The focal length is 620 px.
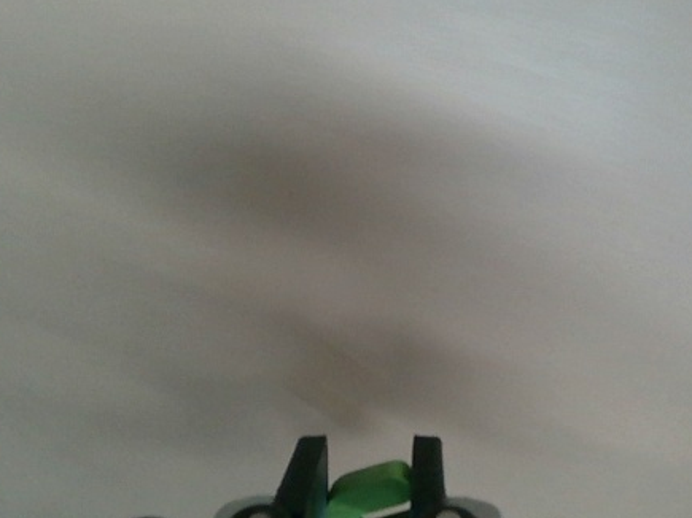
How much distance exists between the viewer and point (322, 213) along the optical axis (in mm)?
202

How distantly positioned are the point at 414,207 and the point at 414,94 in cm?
3.6

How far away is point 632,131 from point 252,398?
0.156 meters

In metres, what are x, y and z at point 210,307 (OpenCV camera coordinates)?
(-0.045, 0.016, 0.213)

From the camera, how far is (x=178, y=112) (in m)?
0.199

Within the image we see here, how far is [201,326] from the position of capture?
0.215 metres

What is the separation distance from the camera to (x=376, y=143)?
19.5cm

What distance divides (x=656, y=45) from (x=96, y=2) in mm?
172

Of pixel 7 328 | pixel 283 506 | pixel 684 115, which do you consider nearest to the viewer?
pixel 283 506

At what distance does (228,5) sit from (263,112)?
1.30 inches

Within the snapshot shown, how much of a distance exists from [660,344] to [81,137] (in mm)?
203

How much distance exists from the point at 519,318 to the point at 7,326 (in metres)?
0.174

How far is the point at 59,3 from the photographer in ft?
0.637

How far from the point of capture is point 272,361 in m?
0.216

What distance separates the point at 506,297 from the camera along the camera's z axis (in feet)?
0.666

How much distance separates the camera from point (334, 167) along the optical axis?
198 millimetres

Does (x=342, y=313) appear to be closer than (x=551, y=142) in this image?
No

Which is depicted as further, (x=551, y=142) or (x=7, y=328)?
(x=7, y=328)

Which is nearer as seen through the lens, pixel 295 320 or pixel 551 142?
pixel 551 142

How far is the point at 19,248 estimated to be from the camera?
0.215 metres

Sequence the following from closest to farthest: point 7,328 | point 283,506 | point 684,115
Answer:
point 283,506, point 684,115, point 7,328

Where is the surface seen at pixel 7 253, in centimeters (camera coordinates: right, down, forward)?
(-11.1, -0.2, 21.5)

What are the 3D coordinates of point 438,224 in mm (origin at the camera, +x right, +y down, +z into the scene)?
(30, -11, 199)
